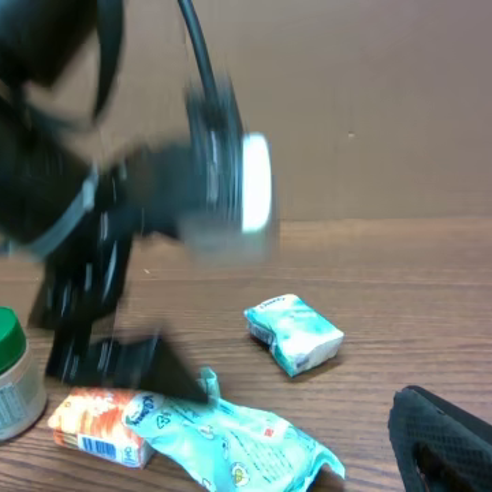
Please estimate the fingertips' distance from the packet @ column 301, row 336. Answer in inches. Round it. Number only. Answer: 11
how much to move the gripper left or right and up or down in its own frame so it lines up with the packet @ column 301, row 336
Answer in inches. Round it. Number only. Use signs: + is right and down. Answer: [4, 5]
